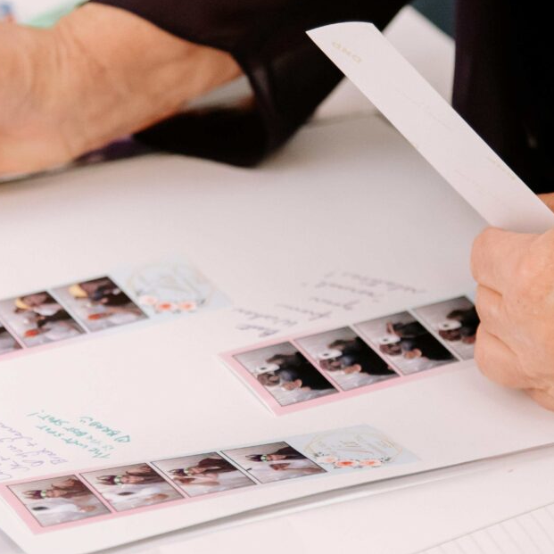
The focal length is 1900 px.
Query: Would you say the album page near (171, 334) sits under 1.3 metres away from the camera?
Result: Yes.
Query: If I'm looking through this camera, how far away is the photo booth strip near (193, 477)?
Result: 0.641 metres.
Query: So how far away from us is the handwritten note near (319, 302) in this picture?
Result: 0.746 metres.
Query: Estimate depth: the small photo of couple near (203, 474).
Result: 0.643 metres.
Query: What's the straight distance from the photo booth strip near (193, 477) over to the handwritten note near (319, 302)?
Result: 0.128 metres.
